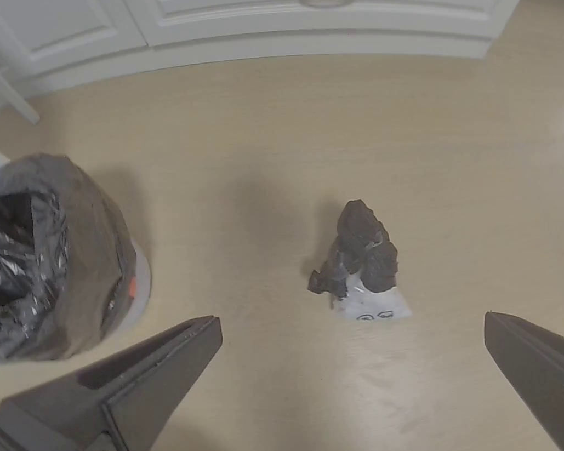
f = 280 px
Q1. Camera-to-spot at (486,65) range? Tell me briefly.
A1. Somewhere near 50.9 cm.

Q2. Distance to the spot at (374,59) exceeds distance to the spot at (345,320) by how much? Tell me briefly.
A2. About 12.3 cm.

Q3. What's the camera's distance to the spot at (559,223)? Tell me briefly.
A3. I'd estimate 39.2 cm.

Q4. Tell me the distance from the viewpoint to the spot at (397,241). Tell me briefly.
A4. It's roughly 44.2 cm from the lens.

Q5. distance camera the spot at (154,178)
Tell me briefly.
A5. That's 54.4 cm.

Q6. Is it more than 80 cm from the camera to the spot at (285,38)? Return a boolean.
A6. false

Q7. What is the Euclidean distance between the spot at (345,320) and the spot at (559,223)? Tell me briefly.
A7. Estimated: 46.2 cm.

